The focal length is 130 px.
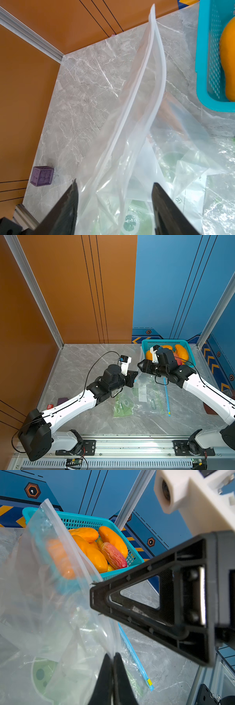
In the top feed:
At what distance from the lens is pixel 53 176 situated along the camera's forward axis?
1.676ft

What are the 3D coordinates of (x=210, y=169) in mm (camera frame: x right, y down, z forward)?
(178, 93, 258)

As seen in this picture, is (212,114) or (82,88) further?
(82,88)

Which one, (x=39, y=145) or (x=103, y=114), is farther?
(x=39, y=145)

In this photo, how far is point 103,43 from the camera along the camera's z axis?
0.539m

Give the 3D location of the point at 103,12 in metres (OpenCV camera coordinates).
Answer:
(-0.050, -0.346, 0.459)

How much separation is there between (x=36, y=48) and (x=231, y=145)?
0.822 m

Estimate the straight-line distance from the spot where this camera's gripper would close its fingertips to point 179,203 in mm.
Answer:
243

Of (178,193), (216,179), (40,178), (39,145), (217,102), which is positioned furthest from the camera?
(39,145)

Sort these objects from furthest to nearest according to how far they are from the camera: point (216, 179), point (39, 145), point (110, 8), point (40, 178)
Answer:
point (39, 145) > point (40, 178) > point (110, 8) > point (216, 179)

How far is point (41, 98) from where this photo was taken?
0.669 meters

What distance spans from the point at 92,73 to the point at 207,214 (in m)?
0.511

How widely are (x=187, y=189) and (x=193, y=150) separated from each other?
73 millimetres

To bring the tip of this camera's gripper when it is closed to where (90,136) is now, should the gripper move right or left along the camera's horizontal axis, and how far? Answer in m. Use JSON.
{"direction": "left", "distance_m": 0.095}

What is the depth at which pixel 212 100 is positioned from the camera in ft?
0.633

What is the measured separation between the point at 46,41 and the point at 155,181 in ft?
2.453

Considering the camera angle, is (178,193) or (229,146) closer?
(229,146)

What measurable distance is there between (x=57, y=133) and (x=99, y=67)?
314 mm

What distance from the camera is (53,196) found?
0.483 metres

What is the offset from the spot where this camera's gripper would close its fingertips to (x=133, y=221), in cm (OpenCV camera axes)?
(3.8, 17.4, 21.2)

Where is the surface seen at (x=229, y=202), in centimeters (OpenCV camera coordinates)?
(19.4, 13.7, 23.6)

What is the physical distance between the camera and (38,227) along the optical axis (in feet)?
0.199

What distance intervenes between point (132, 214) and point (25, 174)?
572 mm

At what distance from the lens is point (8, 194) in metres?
0.578

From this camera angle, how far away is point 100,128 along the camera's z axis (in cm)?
43.8

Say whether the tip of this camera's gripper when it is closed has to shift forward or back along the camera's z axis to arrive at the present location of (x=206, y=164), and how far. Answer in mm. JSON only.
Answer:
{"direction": "forward", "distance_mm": 165}

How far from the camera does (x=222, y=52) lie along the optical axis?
25.1 cm
